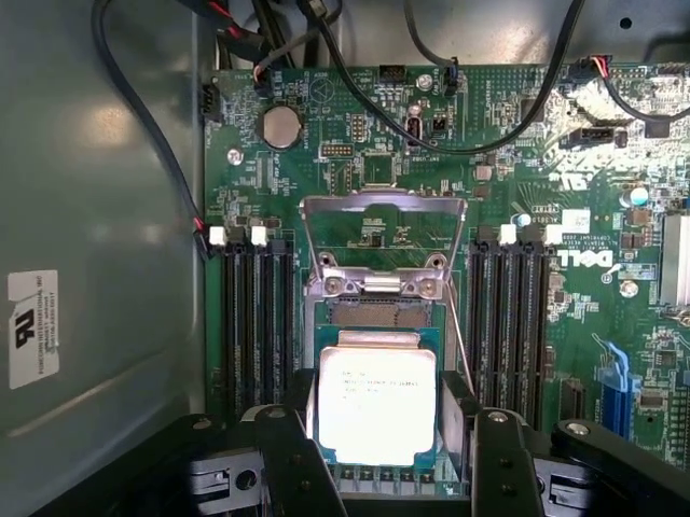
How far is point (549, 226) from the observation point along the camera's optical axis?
0.188 m

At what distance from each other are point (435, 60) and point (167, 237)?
0.444ft

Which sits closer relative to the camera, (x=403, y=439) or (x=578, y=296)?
(x=403, y=439)

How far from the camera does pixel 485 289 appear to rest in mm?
207

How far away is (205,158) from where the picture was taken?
0.218m

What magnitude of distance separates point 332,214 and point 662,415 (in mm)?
191

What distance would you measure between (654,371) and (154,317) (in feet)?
0.775

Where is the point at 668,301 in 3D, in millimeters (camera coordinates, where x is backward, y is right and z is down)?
(-197, 153, 18)

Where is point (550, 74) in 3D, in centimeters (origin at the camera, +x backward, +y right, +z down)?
(-19.0, 9.3, -8.5)

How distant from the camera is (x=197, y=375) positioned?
22.1 centimetres

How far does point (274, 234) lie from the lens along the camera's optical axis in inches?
8.56

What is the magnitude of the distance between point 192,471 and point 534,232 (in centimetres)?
16.5

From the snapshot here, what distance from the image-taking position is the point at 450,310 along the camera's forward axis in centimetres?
20.9

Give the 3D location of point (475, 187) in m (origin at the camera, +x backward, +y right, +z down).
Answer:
(-0.206, 0.064, -0.037)

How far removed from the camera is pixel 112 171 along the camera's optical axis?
5.79 inches

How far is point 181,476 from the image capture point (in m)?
0.090

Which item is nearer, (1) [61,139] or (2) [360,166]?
(1) [61,139]

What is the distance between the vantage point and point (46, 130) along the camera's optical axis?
11.7 centimetres

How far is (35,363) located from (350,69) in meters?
0.179

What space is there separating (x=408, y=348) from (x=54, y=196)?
11.7 centimetres

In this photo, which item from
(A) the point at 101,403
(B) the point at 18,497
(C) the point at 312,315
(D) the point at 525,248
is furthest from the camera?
(C) the point at 312,315

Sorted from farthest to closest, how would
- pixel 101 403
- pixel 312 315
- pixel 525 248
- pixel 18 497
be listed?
pixel 312 315, pixel 525 248, pixel 101 403, pixel 18 497

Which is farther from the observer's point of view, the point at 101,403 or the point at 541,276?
the point at 541,276
